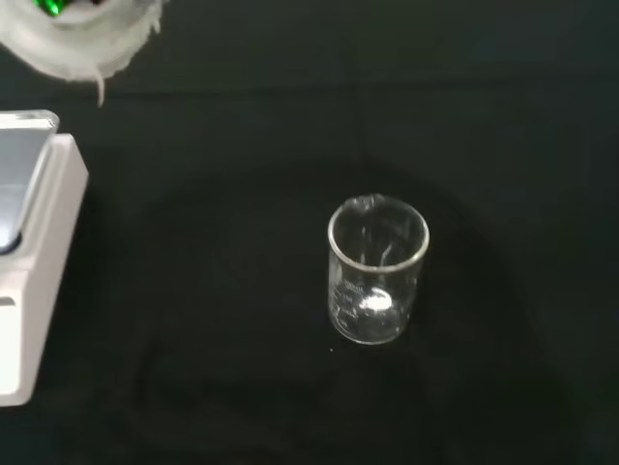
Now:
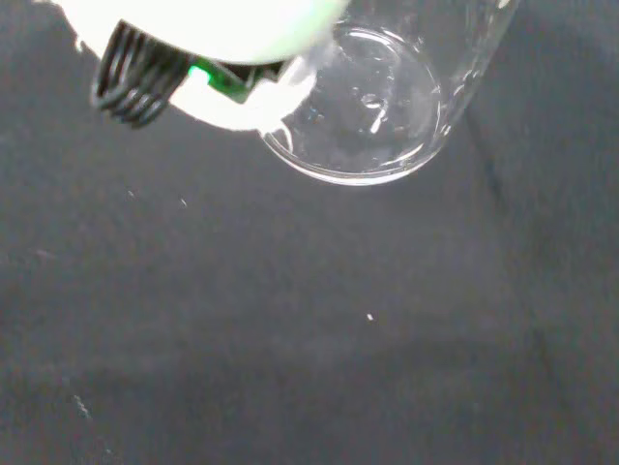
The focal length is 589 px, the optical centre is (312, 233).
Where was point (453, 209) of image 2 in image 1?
hidden
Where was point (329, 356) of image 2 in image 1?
[311, 369]
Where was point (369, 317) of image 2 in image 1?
[331, 350]
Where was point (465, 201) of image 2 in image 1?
hidden
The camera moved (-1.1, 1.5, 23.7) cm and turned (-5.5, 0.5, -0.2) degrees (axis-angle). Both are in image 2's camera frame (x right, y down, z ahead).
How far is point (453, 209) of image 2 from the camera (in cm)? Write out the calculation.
Match in image 1: hidden, so can't triangulate
Depth by eye ≈ 24.4 cm
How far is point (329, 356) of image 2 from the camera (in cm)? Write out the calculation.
Match in image 1: (311, 369)
Lens distortion: small
Without the rotation = (311, 369) rotated by (5.5, -0.5, 0.2) degrees = (306, 311)
Parallax in y = 311 − 356 = -45 px
Pixels from centre = 311 − 233 = 78 px
Depth = (focal length × move down − pixels from centre × move ahead) ÷ parallax = (589 × 1.5 − 78 × 23.7) ÷ (-45) = (883.5 − 1848.6) ÷ (-45) = -965.1 ÷ (-45) = 21.4 cm
